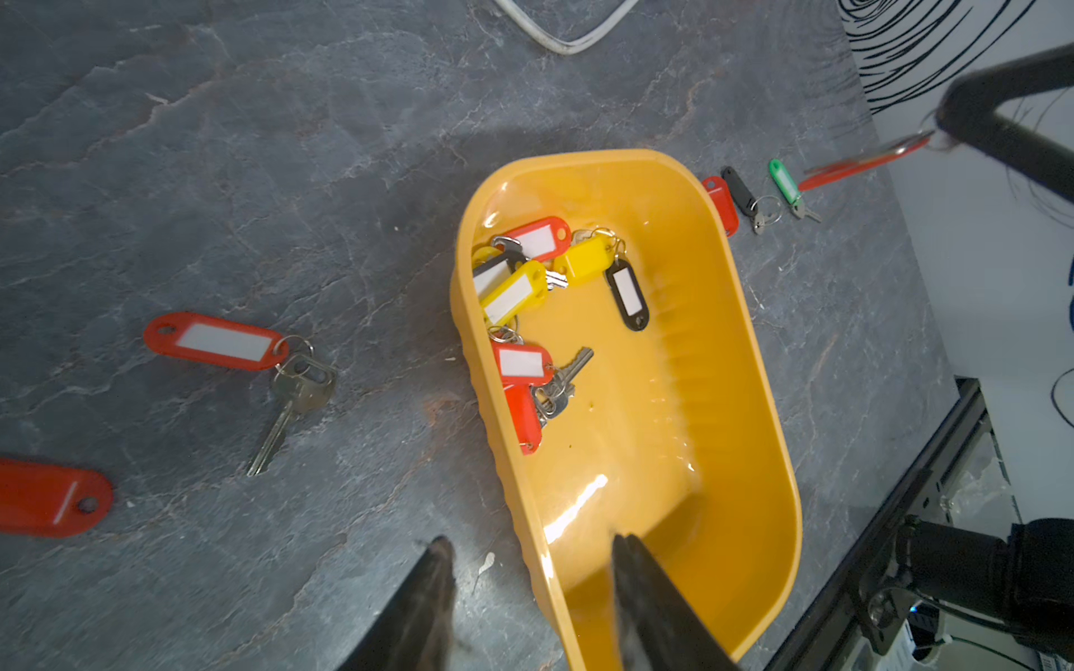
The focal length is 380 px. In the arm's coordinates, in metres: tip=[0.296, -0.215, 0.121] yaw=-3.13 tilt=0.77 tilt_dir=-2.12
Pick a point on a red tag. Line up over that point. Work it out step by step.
Red tag: pixel (188, 336)
Where the gripper would land: (432, 474)
Gap right in the image: about -0.103 m
Gap up in the image: about 0.059 m
Image right, in the arm's axes = (cos(yaw), sin(yaw)) = (cos(-3.13), sin(-3.13)) = (-1.000, -0.012)
Image up, in the arm's axes = (-sin(yaw), cos(yaw)) = (0.012, -1.000)
Move = gap right * image right + gap up * image up = -0.103 * (-1.000, -0.012) + 0.059 * (0.012, -1.000) = (0.104, -0.058) m
Goal = tip + move = (0.296, -0.215) + (0.104, -0.058) = (0.400, -0.273) m
Distance to move = sqrt(0.104^2 + (-0.058)^2) = 0.119 m
Already lined up (within 0.02 m)? 0.119 >= 0.02, so no
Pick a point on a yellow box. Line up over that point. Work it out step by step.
Yellow box: pixel (662, 459)
Where the gripper would land: (432, 474)
Gap right in the image: about 0.155 m
Gap up in the image: about -0.003 m
Image right, in the arm's axes = (cos(yaw), sin(yaw)) = (cos(-3.13), sin(-3.13)) = (-1.000, -0.012)
Image up, in the arm's axes = (-sin(yaw), cos(yaw)) = (0.012, -1.000)
Move = gap right * image right + gap up * image up = 0.155 * (-1.000, -0.012) + (-0.003) * (0.012, -1.000) = (-0.155, 0.001) m
Goal = tip + move = (0.296, -0.215) + (-0.155, 0.001) = (0.141, -0.214) m
Distance to move = sqrt((-0.155)^2 + 0.001^2) = 0.155 m
Already lined up (within 0.02 m)? 0.155 >= 0.02, so no
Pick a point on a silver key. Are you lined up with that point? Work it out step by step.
Silver key: pixel (304, 383)
Where the gripper would land: (432, 474)
Gap right in the image: about -0.062 m
Gap up in the image: about 0.043 m
Image right, in the arm's axes = (cos(yaw), sin(yaw)) = (cos(-3.13), sin(-3.13)) = (-1.000, -0.012)
Image up, in the arm's axes = (-sin(yaw), cos(yaw)) = (0.012, -1.000)
Move = gap right * image right + gap up * image up = -0.062 * (-1.000, -0.012) + 0.043 * (0.012, -1.000) = (0.063, -0.042) m
Goal = tip + move = (0.296, -0.215) + (0.063, -0.042) = (0.359, -0.257) m
Distance to move = sqrt(0.063^2 + (-0.042)^2) = 0.076 m
Lined up (within 0.02 m)? 0.076 >= 0.02, so no
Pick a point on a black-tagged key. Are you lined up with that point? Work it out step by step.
Black-tagged key: pixel (621, 275)
Where the gripper would land: (432, 474)
Gap right in the image: about 0.120 m
Gap up in the image: about 0.115 m
Image right, in the arm's axes = (cos(yaw), sin(yaw)) = (cos(-3.13), sin(-3.13)) = (-1.000, -0.012)
Image up, in the arm's axes = (-sin(yaw), cos(yaw)) = (0.012, -1.000)
Move = gap right * image right + gap up * image up = 0.120 * (-1.000, -0.012) + 0.115 * (0.012, -1.000) = (-0.119, -0.116) m
Goal = tip + move = (0.296, -0.215) + (-0.119, -0.116) = (0.177, -0.331) m
Distance to move = sqrt((-0.119)^2 + (-0.116)^2) = 0.166 m
Lined up (within 0.02 m)? 0.166 >= 0.02, so no
